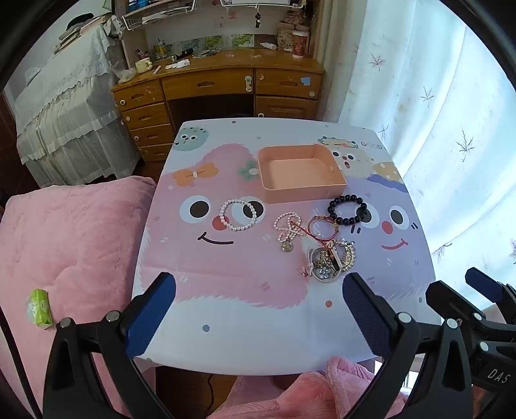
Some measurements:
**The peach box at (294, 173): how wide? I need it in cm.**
18.1 centimeters.

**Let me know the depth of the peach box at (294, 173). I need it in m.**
0.450 meters.

